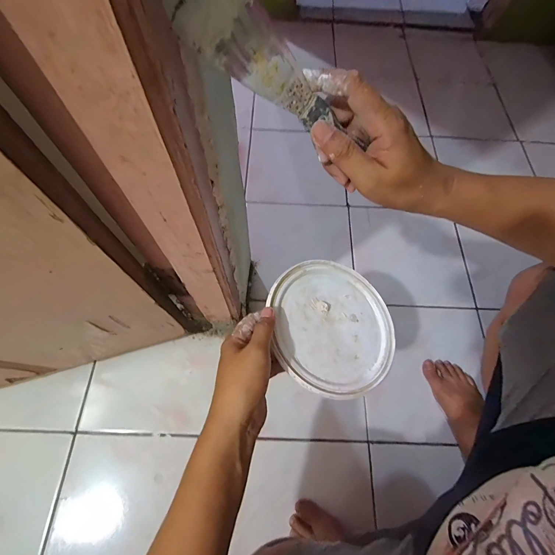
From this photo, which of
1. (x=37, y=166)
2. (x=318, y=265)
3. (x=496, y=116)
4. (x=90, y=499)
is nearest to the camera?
(x=37, y=166)

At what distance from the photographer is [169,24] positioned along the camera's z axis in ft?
0.586

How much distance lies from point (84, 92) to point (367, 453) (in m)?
0.723

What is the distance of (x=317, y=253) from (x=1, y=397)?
0.780 metres

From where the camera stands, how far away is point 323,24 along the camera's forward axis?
1260 millimetres

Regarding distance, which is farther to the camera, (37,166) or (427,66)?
(427,66)

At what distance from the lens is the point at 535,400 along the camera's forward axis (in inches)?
14.39

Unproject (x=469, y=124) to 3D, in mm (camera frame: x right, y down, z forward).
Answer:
(766, -609, 1177)

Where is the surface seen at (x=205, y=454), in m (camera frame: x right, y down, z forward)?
(-0.063, 0.156, 0.260)

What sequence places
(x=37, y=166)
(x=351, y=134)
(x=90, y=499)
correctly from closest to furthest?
(x=37, y=166), (x=351, y=134), (x=90, y=499)

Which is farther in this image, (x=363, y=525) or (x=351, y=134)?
(x=363, y=525)

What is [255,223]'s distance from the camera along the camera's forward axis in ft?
2.642

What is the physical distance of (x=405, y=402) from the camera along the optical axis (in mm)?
659

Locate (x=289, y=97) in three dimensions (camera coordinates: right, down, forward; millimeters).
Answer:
(9, -139, 227)

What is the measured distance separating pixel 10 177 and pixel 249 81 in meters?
0.177

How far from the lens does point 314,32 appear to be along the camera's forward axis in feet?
4.183

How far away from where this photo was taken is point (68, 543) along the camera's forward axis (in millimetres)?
538

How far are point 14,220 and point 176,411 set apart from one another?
52.3 cm

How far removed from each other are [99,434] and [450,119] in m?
1.573

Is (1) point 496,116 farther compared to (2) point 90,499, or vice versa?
(1) point 496,116

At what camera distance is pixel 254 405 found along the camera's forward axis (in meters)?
0.285

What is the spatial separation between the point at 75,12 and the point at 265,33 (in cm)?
11.2

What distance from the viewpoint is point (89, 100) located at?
0.184m
